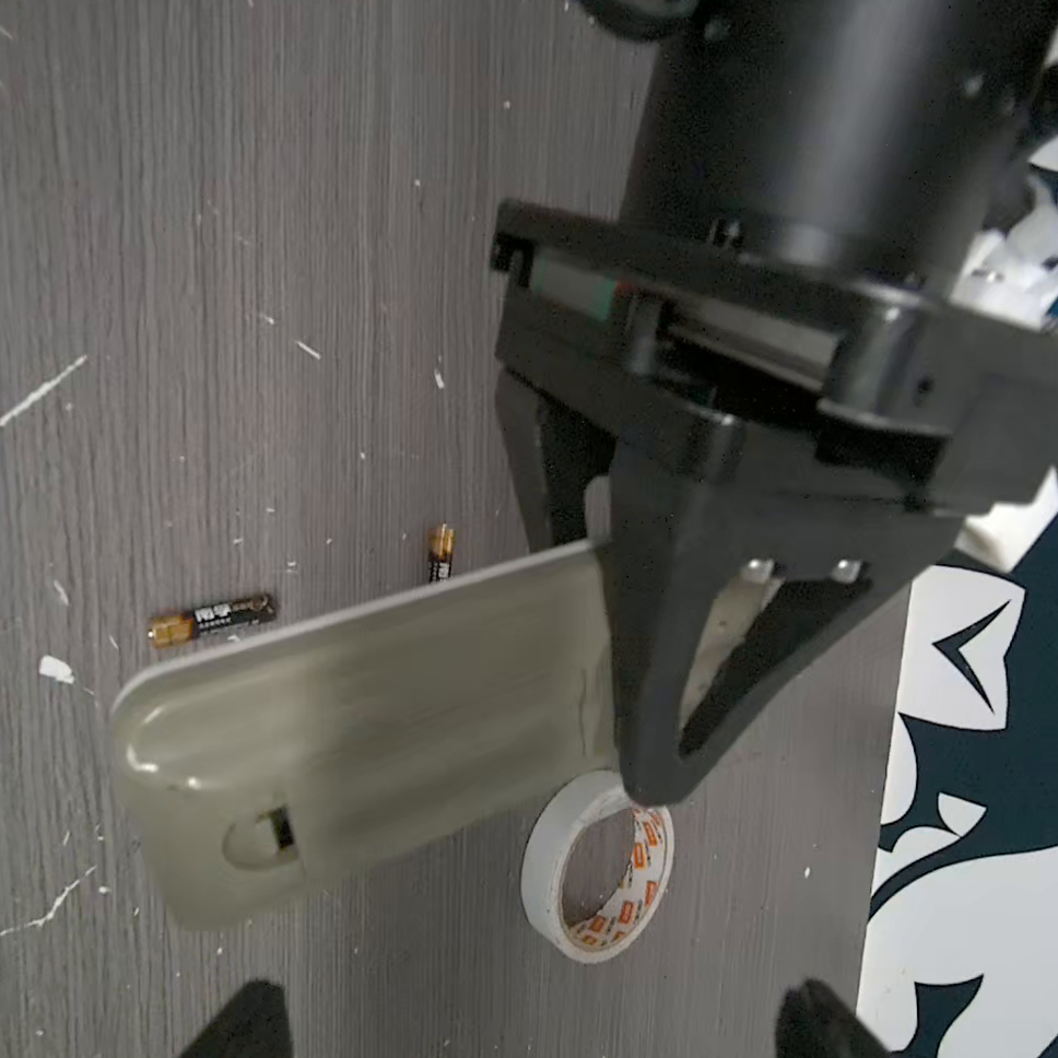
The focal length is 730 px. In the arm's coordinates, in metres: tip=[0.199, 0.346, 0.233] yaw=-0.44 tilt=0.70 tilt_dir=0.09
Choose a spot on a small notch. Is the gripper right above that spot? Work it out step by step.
Small notch: pixel (263, 836)
Where the gripper would land: (375, 872)
Offset right in the image ≈ -0.020 m
Offset up in the image ≈ 0.012 m
Image right, in the arm's axes = (cos(yaw), sin(yaw)) = (cos(-0.44), sin(-0.44)) = (0.905, -0.426)
Image up, in the arm's axes = (-sin(yaw), cos(yaw)) = (0.426, 0.905)
Move = offset right * image right + offset up * image up = -0.020 * (0.905, -0.426) + 0.012 * (0.426, 0.905) = (-0.013, 0.019) m
New position = tip + move = (0.199, 0.346) + (-0.013, 0.019) = (0.186, 0.365) m
Distance to move = sqrt((-0.013)^2 + 0.019^2) = 0.023 m
Lined up (within 0.02 m)? 0.023 >= 0.02, so no
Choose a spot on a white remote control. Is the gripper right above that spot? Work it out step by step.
White remote control: pixel (364, 728)
Where the gripper would land: (375, 872)
Offset right in the image ≈ -0.005 m
Offset up in the image ≈ 0.027 m
Image right, in the arm's axes = (cos(yaw), sin(yaw)) = (cos(-0.44), sin(-0.44)) = (0.905, -0.426)
Image up, in the arm's axes = (-sin(yaw), cos(yaw)) = (0.426, 0.905)
Move = offset right * image right + offset up * image up = -0.005 * (0.905, -0.426) + 0.027 * (0.426, 0.905) = (0.007, 0.027) m
New position = tip + move = (0.199, 0.346) + (0.007, 0.027) = (0.206, 0.373) m
Distance to move = sqrt(0.007^2 + 0.027^2) = 0.028 m
Lined up (within 0.02 m)? 0.028 >= 0.02, so no
